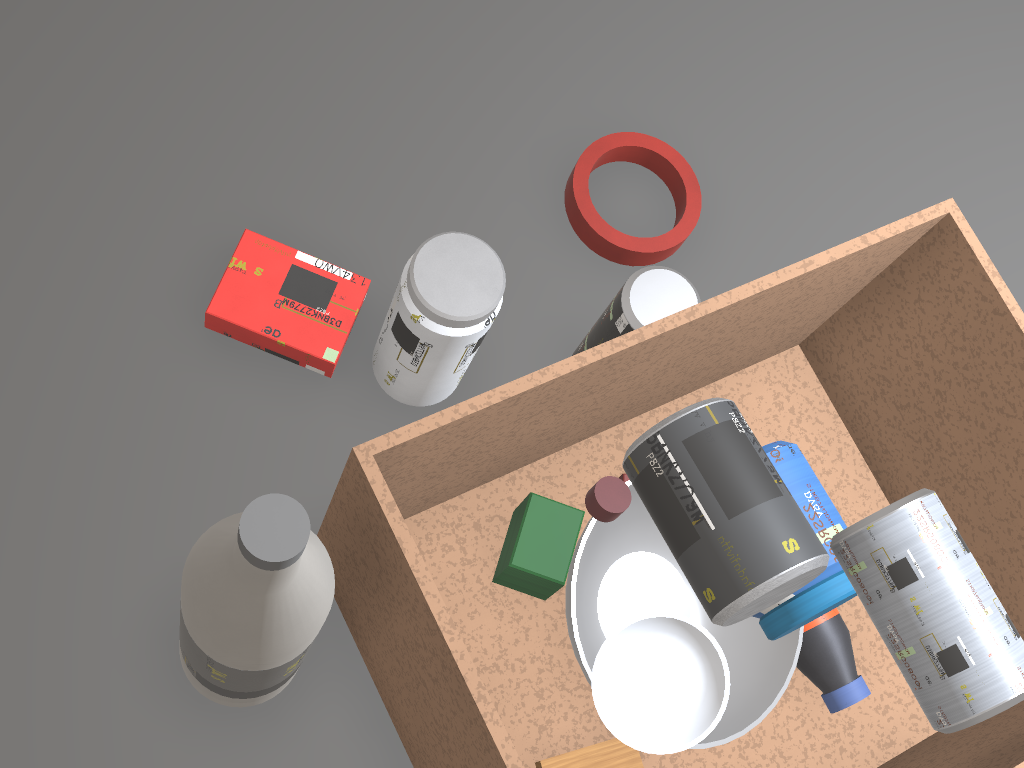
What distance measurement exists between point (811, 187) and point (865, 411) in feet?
0.660

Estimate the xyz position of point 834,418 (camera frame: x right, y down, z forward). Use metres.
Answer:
(0.237, 0.025, 1.007)

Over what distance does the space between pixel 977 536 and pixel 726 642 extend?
7.18 inches

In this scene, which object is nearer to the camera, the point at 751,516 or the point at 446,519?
the point at 751,516

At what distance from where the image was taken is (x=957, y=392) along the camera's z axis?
0.879 metres

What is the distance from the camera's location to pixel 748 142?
107.8cm

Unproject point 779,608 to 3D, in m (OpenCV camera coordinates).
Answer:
(0.156, 0.131, 0.800)

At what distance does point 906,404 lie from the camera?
3.055 feet

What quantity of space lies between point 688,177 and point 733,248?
6.5 cm

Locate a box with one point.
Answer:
[286,303]

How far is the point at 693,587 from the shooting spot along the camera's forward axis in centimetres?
75.8

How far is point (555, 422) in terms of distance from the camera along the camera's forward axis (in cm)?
84.3

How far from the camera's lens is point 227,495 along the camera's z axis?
2.913 ft

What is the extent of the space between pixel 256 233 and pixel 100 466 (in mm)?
186

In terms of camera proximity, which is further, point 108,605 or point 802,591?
point 108,605

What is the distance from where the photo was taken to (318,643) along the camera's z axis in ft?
2.850

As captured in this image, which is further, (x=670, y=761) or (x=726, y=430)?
(x=670, y=761)

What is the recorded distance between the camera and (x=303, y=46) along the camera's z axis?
39.98 inches
